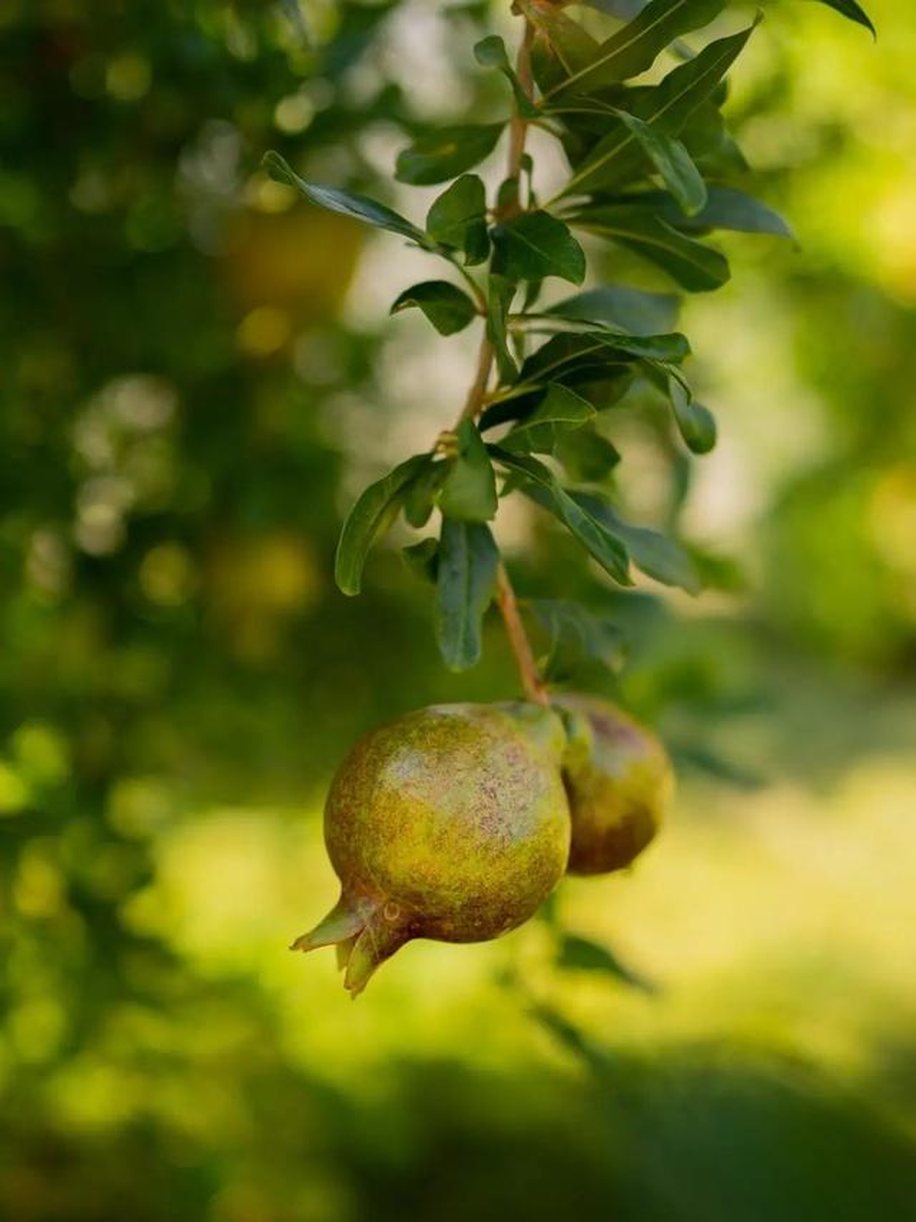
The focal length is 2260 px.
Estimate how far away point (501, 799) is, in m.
0.550
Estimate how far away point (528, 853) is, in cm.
54.8
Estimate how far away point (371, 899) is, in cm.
55.1
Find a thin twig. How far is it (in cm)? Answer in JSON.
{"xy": [481, 391], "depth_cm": 59.8}
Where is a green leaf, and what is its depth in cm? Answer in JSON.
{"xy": [659, 115], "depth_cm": 58.1}
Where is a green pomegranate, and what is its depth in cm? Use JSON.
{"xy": [444, 830], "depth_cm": 54.3}
